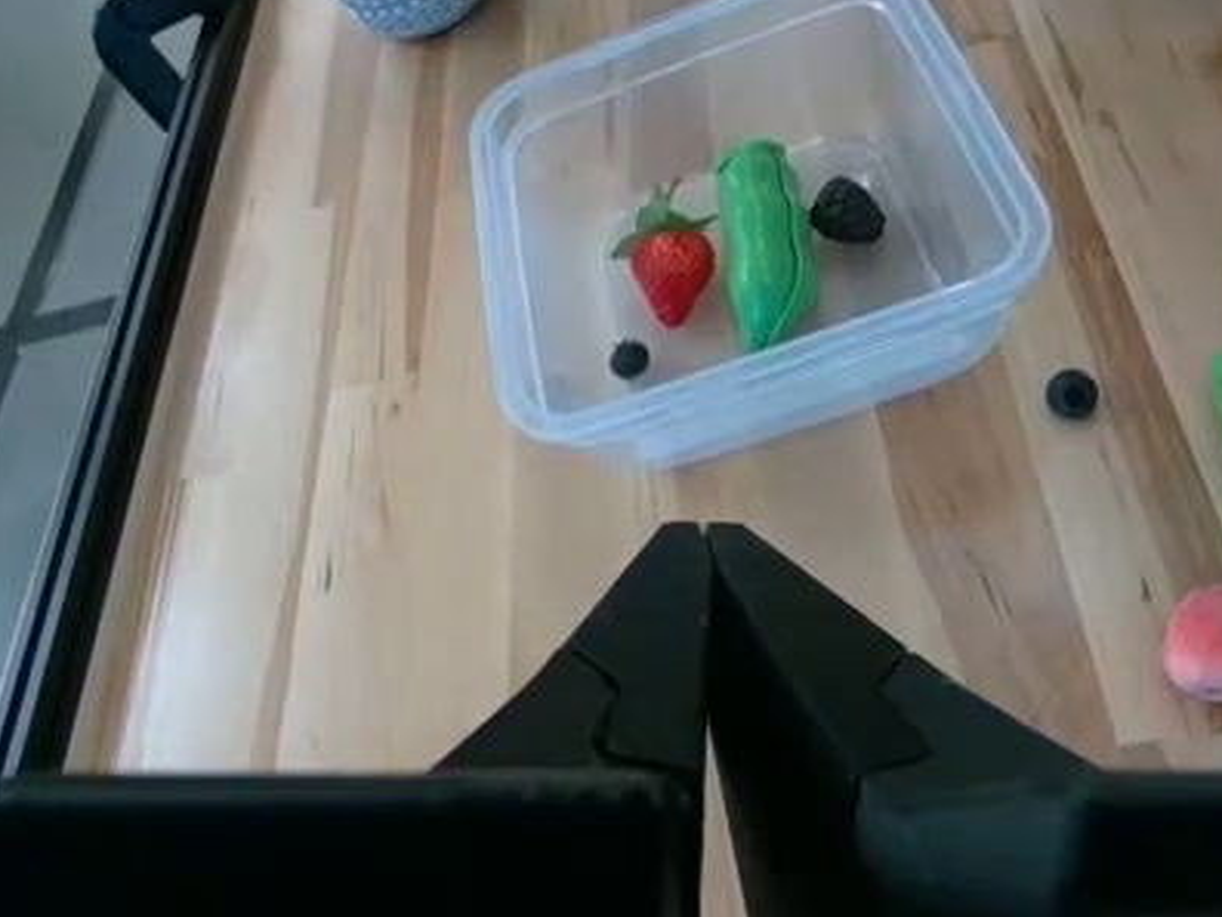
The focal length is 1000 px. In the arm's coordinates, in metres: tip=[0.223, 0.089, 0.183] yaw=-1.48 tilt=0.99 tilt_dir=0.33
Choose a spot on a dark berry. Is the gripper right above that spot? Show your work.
Dark berry: pixel (850, 220)
Going straight down, the gripper lands at: (921, 867)
Error right in the picture ≈ 0.010 m (measured in the arm's xy plane; from this camera angle, the point appears left of the landing spot)
Error up in the picture ≈ 0.211 m
Picture right, in the arm's axes = (cos(yaw), sin(yaw)) = (cos(-1.48), sin(-1.48)) = (0.091, -0.996)
Picture up, in the arm's axes = (-sin(yaw), cos(yaw)) = (0.996, 0.091)
Move = error right * picture right + error up * picture up = 0.010 * (0.091, -0.996) + 0.211 * (0.996, 0.091) = (0.211, 0.009) m
Goal = tip + move = (0.223, 0.089) + (0.211, 0.009) = (0.434, 0.098) m
Distance to move = sqrt(0.211^2 + 0.009^2) = 0.211 m
Lined up (within 0.02 m)? 0.211 >= 0.02, so no
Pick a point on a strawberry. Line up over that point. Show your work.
Strawberry: pixel (671, 254)
Going straight down, the gripper lands at: (921, 867)
Error right in the picture ≈ -0.054 m
Error up in the picture ≈ 0.205 m
Picture right, in the arm's axes = (cos(yaw), sin(yaw)) = (cos(-1.48), sin(-1.48)) = (0.091, -0.996)
Picture up, in the arm's axes = (-sin(yaw), cos(yaw)) = (0.996, 0.091)
Move = error right * picture right + error up * picture up = -0.054 * (0.091, -0.996) + 0.205 * (0.996, 0.091) = (0.199, 0.072) m
Goal = tip + move = (0.223, 0.089) + (0.199, 0.072) = (0.422, 0.161) m
Distance to move = sqrt(0.199^2 + 0.072^2) = 0.212 m
Lined up to begin with (within 0.02 m)? 0.212 >= 0.02, so no
